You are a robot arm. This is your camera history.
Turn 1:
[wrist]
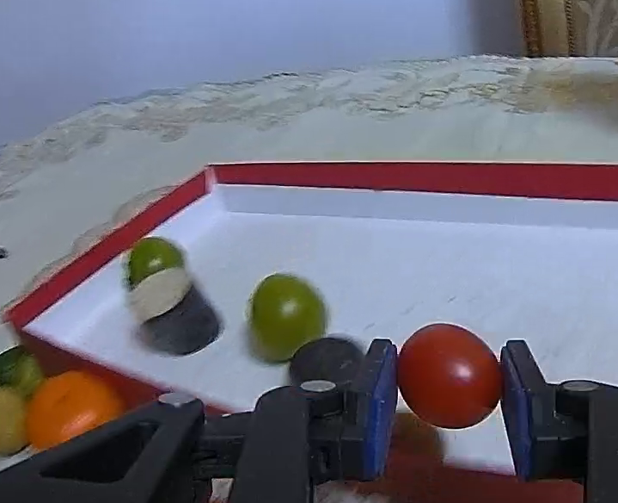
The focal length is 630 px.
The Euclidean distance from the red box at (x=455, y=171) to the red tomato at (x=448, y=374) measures 231 millimetres.
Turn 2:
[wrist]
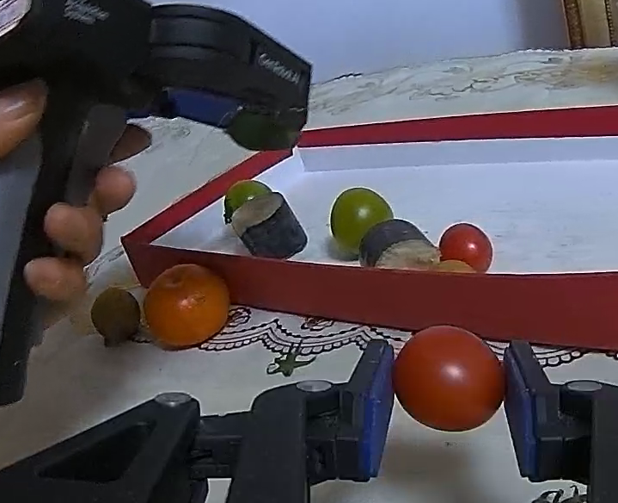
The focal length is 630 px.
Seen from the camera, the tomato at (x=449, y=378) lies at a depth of 126 millimetres.
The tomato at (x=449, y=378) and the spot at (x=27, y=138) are 147 millimetres apart.
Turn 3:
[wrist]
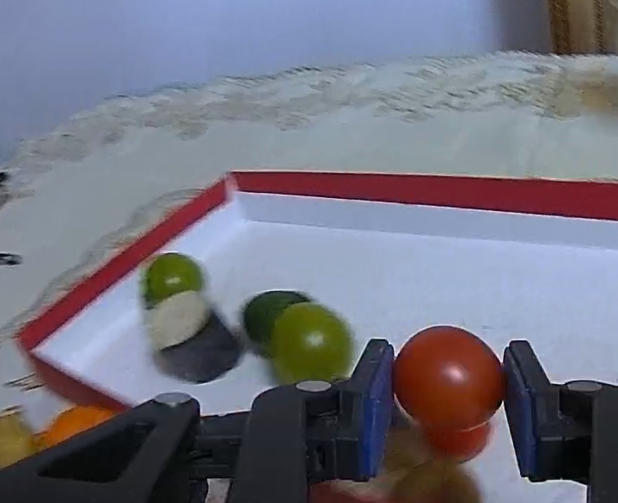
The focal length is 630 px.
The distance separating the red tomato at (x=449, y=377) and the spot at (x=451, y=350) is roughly 6 millimetres.
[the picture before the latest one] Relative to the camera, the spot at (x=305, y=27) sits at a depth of 1137 millimetres.
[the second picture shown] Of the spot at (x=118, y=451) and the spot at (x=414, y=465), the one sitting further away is the spot at (x=414, y=465).
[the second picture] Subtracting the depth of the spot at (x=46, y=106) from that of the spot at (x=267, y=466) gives -118 millimetres.
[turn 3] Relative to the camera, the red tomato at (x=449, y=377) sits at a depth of 124 millimetres.
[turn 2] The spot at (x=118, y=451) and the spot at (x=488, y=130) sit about 375 millimetres from each other.
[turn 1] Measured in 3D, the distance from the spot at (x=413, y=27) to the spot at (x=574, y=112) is 565 millimetres.
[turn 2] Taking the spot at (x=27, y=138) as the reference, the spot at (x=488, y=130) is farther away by 224 millimetres.
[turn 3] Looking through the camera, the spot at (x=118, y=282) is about 359 millimetres away.
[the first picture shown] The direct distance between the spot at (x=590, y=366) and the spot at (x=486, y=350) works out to 121 millimetres.
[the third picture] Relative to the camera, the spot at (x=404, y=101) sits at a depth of 572 millimetres.
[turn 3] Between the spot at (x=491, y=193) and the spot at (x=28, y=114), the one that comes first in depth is the spot at (x=491, y=193).
